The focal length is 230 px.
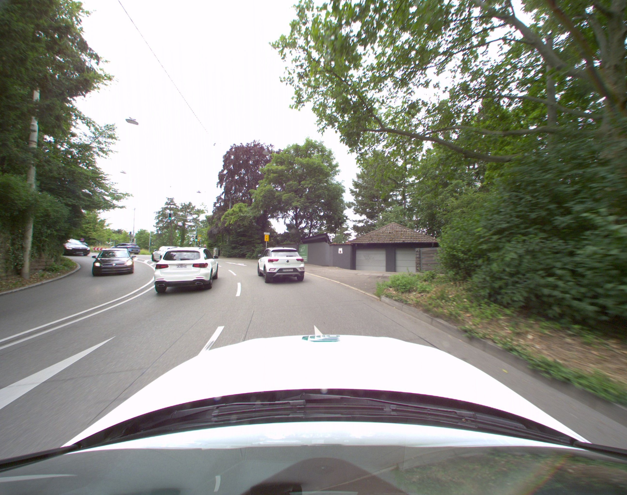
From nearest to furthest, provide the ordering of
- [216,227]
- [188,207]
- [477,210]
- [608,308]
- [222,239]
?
[608,308] → [477,210] → [216,227] → [222,239] → [188,207]

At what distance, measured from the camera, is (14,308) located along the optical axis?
21.8ft

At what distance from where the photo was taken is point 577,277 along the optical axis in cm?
304

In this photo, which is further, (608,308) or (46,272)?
(46,272)

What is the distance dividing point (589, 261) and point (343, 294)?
554 cm

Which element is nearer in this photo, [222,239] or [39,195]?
[39,195]

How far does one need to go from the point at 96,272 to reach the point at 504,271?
20.0 metres

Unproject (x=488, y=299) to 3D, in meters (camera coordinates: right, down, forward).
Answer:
(3.28, 1.00, 4.50)

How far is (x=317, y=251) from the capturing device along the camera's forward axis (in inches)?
891

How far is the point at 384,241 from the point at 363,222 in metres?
12.9

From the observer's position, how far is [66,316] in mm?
5772

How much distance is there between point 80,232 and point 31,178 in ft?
18.9

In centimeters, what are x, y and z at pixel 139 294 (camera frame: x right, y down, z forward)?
(-629, 169, 829)

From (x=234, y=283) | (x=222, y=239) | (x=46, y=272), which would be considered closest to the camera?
(x=234, y=283)

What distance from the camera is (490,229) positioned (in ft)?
13.9

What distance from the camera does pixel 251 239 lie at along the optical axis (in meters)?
30.3

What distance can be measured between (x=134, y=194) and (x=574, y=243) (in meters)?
24.0

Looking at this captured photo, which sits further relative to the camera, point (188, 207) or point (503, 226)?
point (188, 207)

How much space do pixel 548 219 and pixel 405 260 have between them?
1558 cm

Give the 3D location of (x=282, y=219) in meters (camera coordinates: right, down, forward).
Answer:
(-5.99, -4.51, 39.94)

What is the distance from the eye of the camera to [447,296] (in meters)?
5.17

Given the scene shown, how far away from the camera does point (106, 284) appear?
1057 centimetres

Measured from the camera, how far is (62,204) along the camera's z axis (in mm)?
12249
